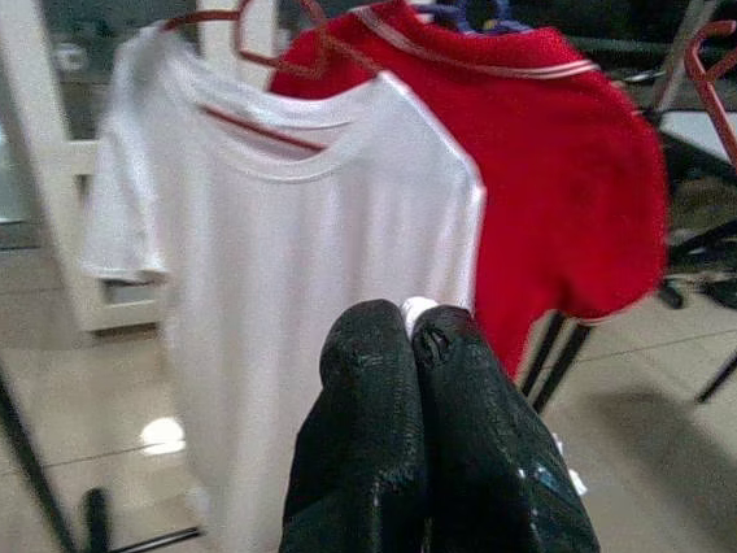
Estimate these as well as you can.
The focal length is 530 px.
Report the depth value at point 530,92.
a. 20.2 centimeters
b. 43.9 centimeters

b

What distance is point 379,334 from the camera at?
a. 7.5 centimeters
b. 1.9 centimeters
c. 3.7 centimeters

a

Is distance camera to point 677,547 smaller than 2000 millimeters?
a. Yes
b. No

a

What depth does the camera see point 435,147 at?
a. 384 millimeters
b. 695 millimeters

a

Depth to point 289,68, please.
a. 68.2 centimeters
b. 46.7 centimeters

b

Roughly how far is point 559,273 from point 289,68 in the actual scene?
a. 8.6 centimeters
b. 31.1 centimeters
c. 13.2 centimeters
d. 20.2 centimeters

b

